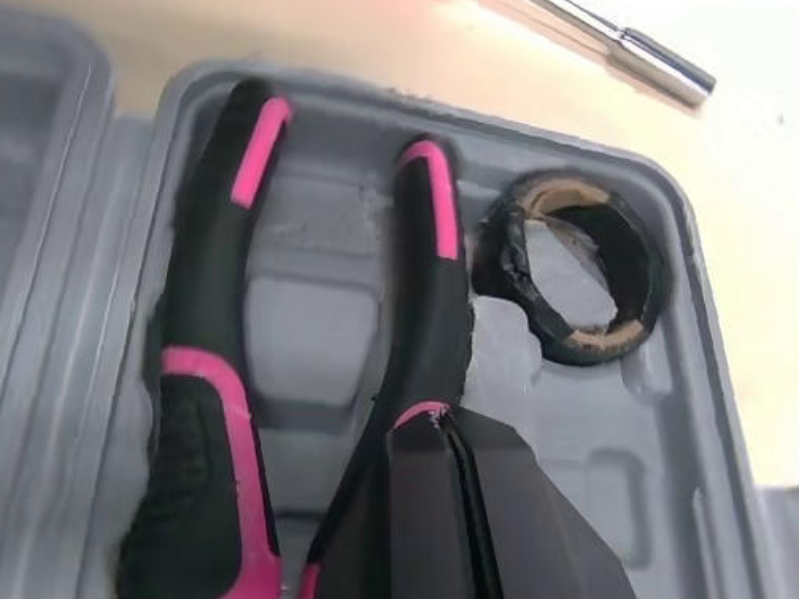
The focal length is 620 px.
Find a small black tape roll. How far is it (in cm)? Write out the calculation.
Pixel: (636, 267)
Edges: (500, 199), (645, 337)
Size in the image = sqrt((645 - 500)^2 + (337 - 199)^2) = 200 px
Real size ≈ 4.4 cm
Depth = focal length * real size / size in the image = 620 * 4.4 / 200 = 13.6 cm
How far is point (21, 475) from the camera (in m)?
0.087
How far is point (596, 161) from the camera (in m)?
0.143
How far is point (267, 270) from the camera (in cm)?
12.7
